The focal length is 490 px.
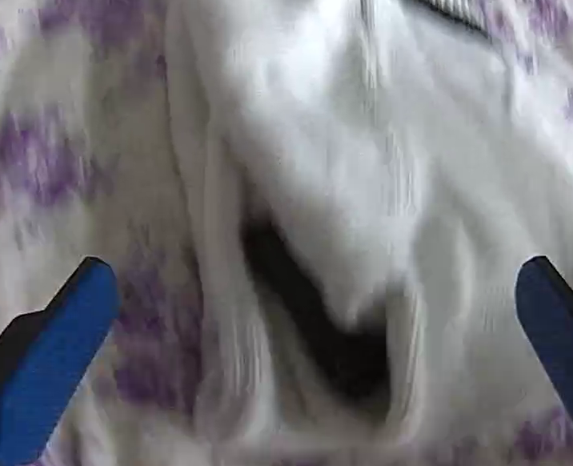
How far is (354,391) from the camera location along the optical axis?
14.0 cm

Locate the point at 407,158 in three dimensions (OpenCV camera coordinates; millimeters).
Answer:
(44, -27, 176)

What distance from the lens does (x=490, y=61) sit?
230mm

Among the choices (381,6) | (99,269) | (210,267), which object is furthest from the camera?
(381,6)

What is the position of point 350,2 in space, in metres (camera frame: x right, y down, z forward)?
(0.029, -0.105, 0.207)

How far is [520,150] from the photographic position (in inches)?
7.72

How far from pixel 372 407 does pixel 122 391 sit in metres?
0.073

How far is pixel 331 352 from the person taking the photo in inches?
5.59

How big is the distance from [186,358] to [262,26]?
126 millimetres

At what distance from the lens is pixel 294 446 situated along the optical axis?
0.465 ft

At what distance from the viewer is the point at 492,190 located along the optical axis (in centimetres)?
18.1

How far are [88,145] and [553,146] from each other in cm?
20.2

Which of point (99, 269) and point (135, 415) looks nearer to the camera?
point (99, 269)

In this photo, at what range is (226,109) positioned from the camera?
0.164 m

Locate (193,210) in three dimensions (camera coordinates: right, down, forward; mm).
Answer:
(-33, -7, 173)

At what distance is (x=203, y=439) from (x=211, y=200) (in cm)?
7.7

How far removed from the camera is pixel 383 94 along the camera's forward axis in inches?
7.55

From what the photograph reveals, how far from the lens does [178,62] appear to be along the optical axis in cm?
20.0

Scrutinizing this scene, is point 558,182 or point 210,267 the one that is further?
point 558,182

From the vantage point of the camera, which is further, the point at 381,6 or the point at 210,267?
the point at 381,6

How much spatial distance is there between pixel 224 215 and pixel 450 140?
9.7 cm

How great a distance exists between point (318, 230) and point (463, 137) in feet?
0.290

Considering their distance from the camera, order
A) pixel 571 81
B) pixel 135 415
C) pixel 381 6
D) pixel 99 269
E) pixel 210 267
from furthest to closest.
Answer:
pixel 571 81 > pixel 381 6 > pixel 210 267 > pixel 135 415 > pixel 99 269
